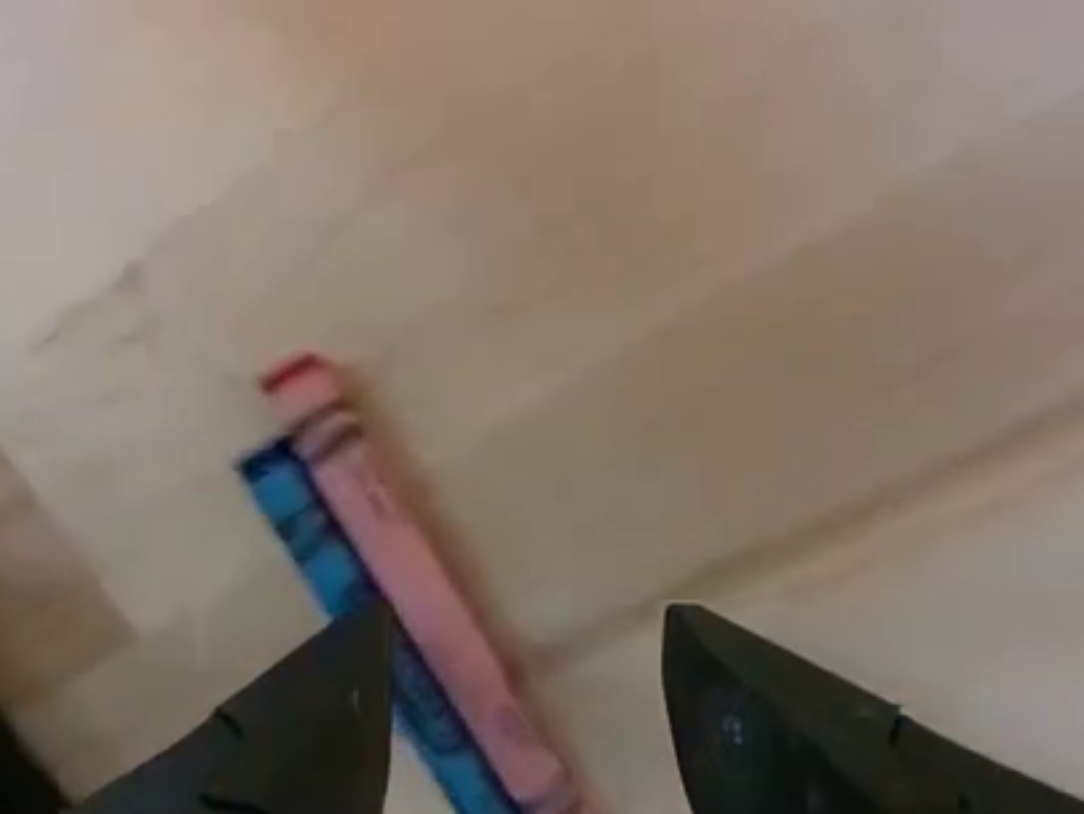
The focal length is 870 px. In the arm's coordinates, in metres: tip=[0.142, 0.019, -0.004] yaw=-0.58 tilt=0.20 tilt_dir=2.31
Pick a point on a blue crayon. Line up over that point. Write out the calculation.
Blue crayon: at (432, 718)
Spot straight below the gripper: (540, 607)
Error right in the picture ≈ -0.014 m
Error up in the picture ≈ -0.017 m
Picture right, in the arm's axes = (cos(yaw), sin(yaw)) = (cos(-0.58), sin(-0.58)) = (0.836, -0.548)
Picture up, in the arm's axes = (-sin(yaw), cos(yaw)) = (0.548, 0.836)
Move = error right × picture right + error up × picture up = -0.014 × (0.836, -0.548) + (-0.017) × (0.548, 0.836) = (-0.021, -0.007) m
Goal = tip + move = (0.142, 0.019) + (-0.021, -0.007) = (0.121, 0.012) m
Distance to move = √((-0.021)² + (-0.007)²) = 0.022 m
Already lined up (within 0.02 m)? 0.022 ≥ 0.02, so no
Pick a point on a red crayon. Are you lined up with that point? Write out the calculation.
Red crayon: at (440, 627)
Spot straight below the gripper: (540, 607)
Error right in the picture ≈ -0.014 m
Error up in the picture ≈ -0.003 m
Picture right, in the arm's axes = (cos(yaw), sin(yaw)) = (cos(-0.58), sin(-0.58)) = (0.836, -0.548)
Picture up, in the arm's axes = (-sin(yaw), cos(yaw)) = (0.548, 0.836)
Move = error right × picture right + error up × picture up = -0.014 × (0.836, -0.548) + (-0.003) × (0.548, 0.836) = (-0.013, 0.005) m
Goal = tip + move = (0.142, 0.019) + (-0.013, 0.005) = (0.129, 0.024) m
Distance to move = √((-0.013)² + 0.005²) = 0.014 m
Lined up (within 0.02 m)? 0.014 < 0.02, so yes
